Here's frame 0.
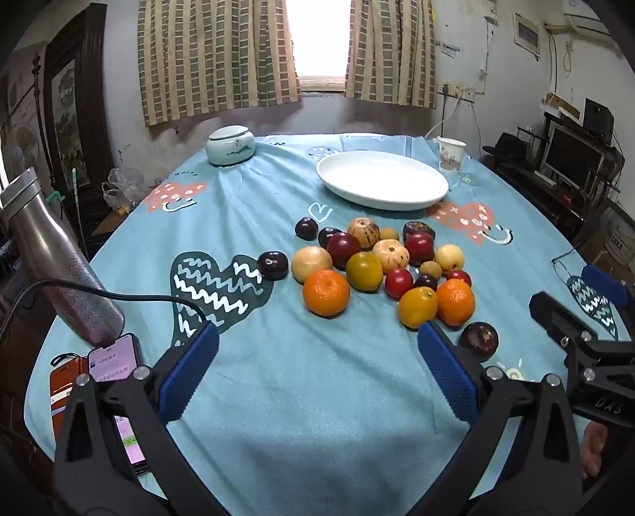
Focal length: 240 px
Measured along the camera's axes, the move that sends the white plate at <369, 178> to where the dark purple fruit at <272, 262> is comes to 16 cm to the left, 16 cm down and 21 cm back.
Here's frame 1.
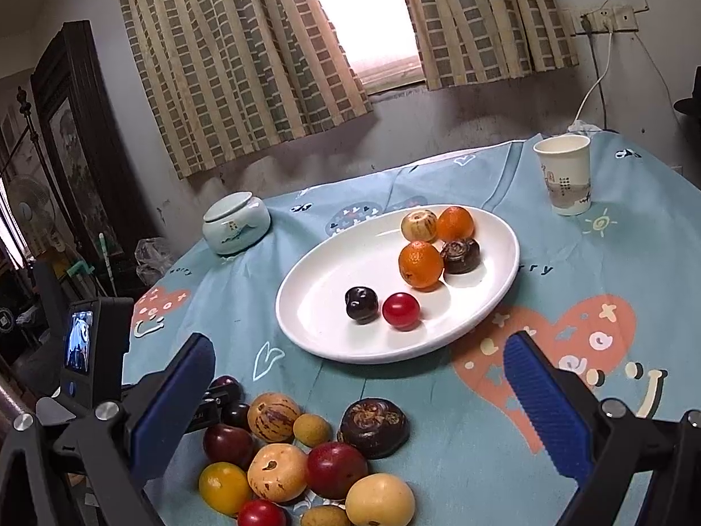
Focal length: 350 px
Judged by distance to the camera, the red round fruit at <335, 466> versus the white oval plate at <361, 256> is closer.
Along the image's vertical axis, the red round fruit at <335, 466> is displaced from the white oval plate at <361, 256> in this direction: down.
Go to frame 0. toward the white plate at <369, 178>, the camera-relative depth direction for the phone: farther
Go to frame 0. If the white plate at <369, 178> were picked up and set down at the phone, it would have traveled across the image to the left.
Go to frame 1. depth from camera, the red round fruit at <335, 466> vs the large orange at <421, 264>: closer
